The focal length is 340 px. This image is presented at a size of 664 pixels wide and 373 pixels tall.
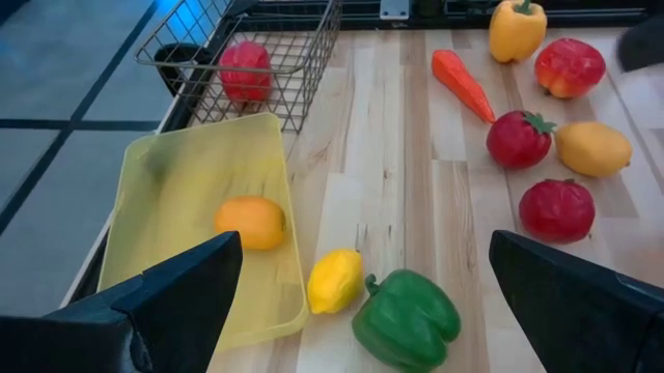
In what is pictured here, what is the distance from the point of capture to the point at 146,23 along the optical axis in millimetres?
2406

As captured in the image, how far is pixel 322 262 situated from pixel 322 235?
63 millimetres

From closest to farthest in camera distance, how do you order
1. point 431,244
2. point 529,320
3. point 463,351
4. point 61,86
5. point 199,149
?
point 529,320, point 463,351, point 431,244, point 199,149, point 61,86

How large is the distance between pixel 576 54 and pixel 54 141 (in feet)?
7.37

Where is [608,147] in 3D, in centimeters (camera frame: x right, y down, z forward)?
(29.9, -4.7, 36.3)

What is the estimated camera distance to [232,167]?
45.4cm

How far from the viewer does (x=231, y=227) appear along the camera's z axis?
13.68 inches

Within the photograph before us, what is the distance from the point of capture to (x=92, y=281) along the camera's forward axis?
0.36 metres

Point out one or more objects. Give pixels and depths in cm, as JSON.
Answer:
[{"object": "yellow lemon", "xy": [334, 280], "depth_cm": 31.3}, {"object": "green pepper", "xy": [408, 318], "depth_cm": 26.4}]

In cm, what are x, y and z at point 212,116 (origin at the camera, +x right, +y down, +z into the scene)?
(-18.9, -11.4, 51.7)

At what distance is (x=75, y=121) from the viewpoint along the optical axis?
184.3cm

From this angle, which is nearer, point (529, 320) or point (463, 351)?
point (529, 320)

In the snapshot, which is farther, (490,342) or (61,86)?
(61,86)

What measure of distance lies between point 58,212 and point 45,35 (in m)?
1.76

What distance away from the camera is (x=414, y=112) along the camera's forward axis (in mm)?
484

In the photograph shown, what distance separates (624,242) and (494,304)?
6.31 inches

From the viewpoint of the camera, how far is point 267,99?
0.52 m

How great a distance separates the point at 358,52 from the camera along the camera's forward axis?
573 mm
